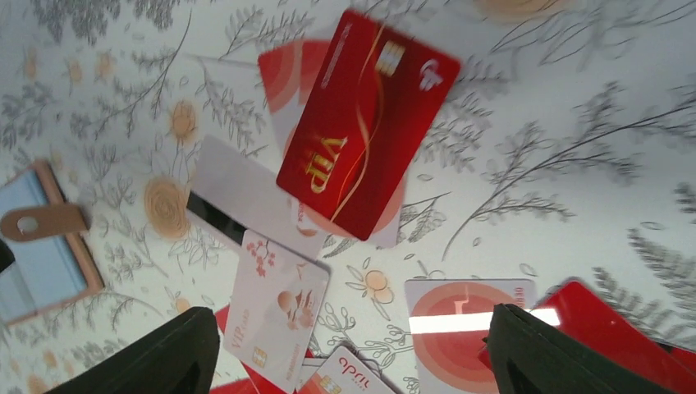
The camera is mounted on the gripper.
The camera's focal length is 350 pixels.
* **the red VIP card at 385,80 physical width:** 53 mm
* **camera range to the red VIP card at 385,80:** 143 mm
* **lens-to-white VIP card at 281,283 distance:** 187 mm
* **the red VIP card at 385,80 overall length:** 84 mm
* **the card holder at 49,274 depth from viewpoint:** 262 mm
